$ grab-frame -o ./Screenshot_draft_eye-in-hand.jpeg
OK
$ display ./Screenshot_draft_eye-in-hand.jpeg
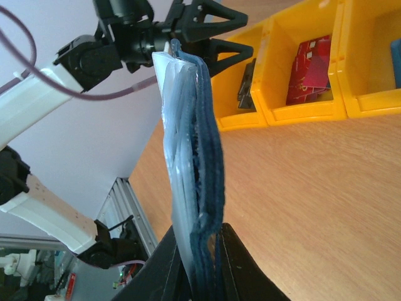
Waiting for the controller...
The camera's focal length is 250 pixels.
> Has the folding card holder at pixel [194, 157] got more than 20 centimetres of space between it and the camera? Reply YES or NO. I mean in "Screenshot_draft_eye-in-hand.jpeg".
NO
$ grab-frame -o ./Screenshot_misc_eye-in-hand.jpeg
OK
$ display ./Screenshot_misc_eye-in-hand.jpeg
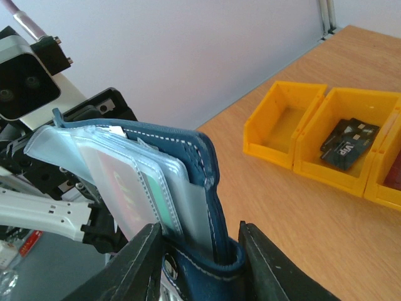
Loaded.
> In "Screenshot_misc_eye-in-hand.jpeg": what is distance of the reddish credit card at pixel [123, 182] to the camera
11.0 centimetres
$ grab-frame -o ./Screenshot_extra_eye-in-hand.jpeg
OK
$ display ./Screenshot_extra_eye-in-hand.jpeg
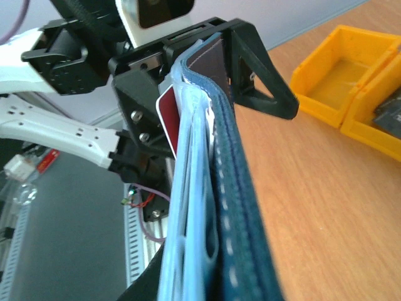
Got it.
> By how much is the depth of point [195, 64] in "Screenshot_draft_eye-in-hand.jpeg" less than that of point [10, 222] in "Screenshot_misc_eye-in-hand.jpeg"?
34.5 centimetres
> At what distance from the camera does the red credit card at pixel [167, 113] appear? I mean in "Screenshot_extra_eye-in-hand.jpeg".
11.8 centimetres
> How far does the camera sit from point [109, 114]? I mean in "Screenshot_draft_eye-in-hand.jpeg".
77.2 centimetres
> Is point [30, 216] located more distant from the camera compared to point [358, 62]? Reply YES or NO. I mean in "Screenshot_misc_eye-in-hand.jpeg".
NO
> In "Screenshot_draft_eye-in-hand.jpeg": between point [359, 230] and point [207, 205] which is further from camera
point [359, 230]
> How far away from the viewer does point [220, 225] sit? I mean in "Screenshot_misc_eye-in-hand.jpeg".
8.2 centimetres
